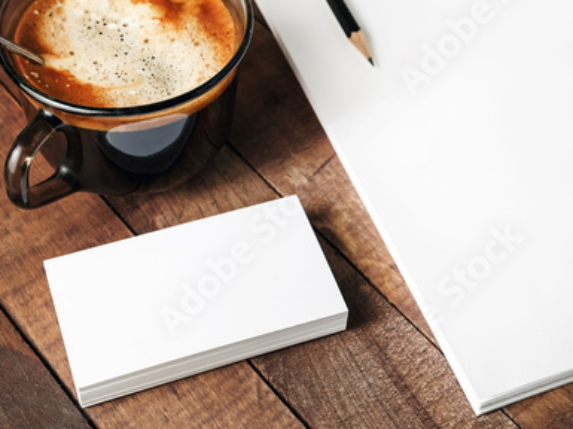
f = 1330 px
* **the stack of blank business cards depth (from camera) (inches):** 17
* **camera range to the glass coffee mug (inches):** 17
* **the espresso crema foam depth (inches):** 19
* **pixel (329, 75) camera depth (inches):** 20
